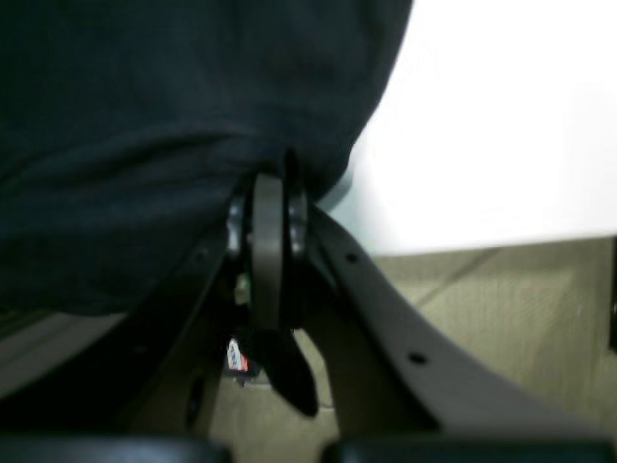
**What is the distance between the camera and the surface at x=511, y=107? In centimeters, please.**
~15 centimeters

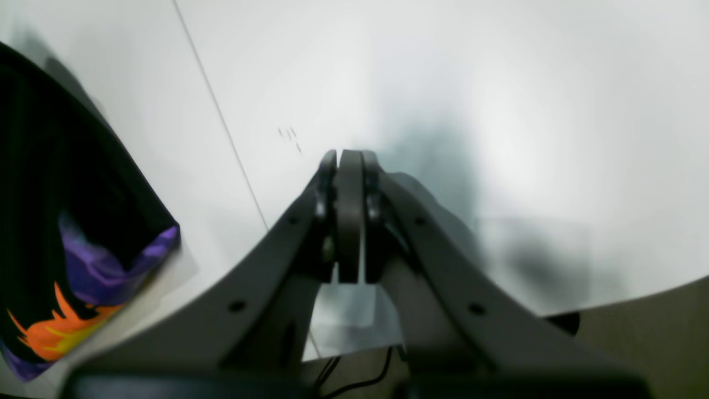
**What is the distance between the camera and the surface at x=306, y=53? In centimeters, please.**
~15 centimeters

